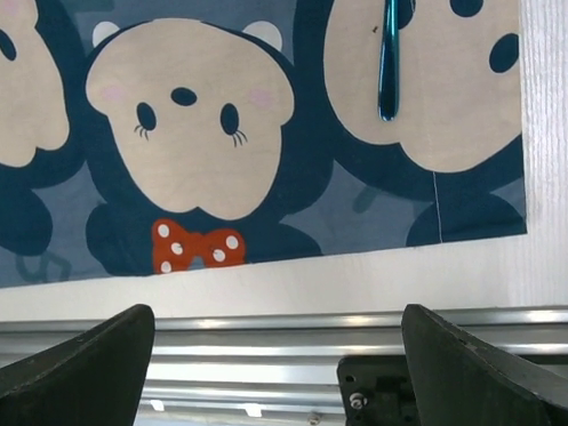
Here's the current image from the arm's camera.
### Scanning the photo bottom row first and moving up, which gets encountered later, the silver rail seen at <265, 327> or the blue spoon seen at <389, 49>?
the blue spoon

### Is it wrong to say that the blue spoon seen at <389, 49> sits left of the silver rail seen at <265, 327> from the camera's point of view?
yes

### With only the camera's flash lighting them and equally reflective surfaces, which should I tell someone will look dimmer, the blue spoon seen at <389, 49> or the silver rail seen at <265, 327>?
the silver rail

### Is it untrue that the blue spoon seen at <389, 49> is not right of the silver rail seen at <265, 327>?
yes

